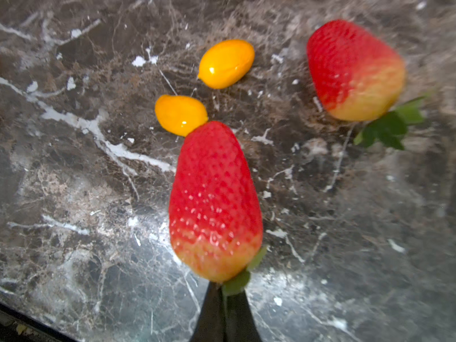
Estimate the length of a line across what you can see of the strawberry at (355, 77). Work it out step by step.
Physical size ≈ 5.8 cm
Edge pixels: (307, 44), (393, 103)
Size in the image = √((393 − 307)² + (103 − 44)²) = 104 px
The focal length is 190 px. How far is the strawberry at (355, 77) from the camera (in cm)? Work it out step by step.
Distance = focal length × physical size ÷ size in the image = 190 × 5.8 ÷ 104 = 10.6 cm
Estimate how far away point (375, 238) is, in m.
0.123
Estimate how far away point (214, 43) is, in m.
0.141
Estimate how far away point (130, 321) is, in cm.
15.0
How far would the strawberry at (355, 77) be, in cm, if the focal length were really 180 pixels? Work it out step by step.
Distance = focal length × physical size ÷ size in the image = 180 × 5.8 ÷ 104 = 10.0 cm
